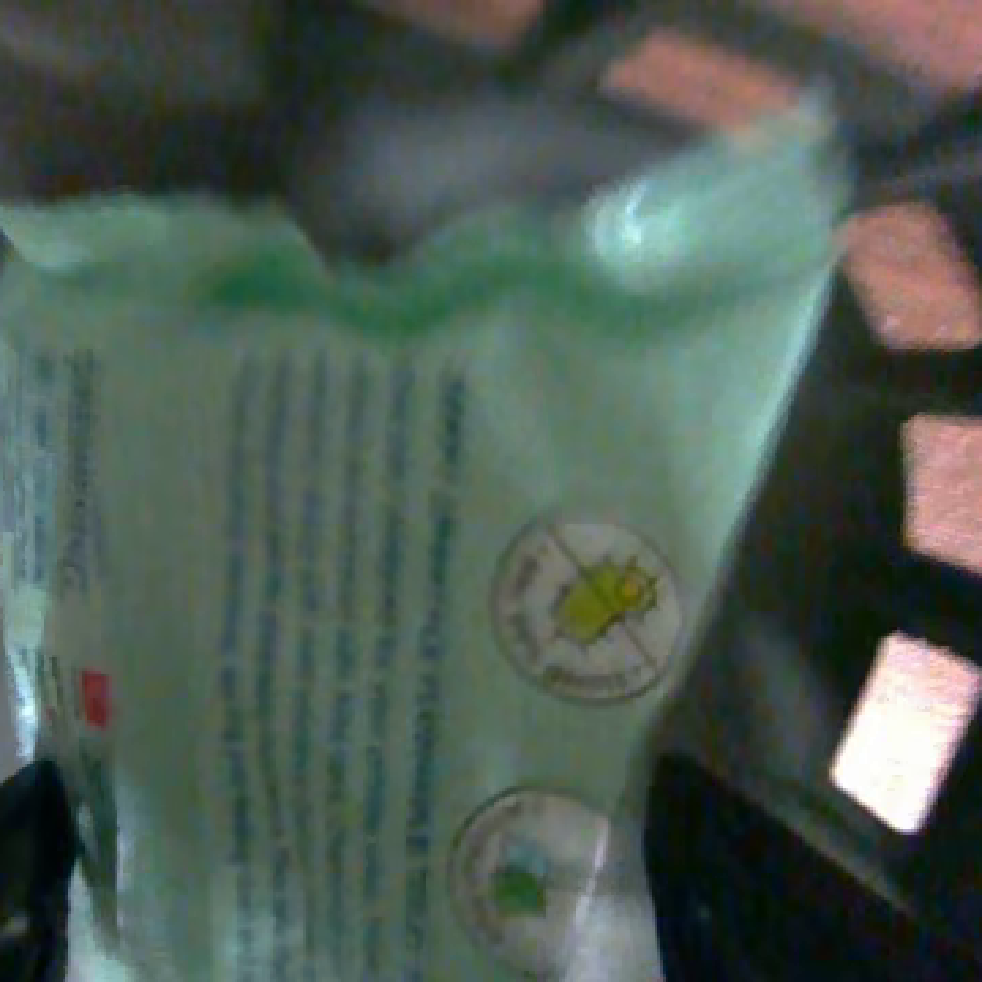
Q: Tell me how to nudge the arm so it's aiming right at the green wipes pack seen at (377, 481). Report lengths in inches.
A: right: 0.1; up: 1.4
Q: Need depth of the green wipes pack seen at (377, 481) from the camera. Report lengths in inches. Leave out the unit.
A: 3.3
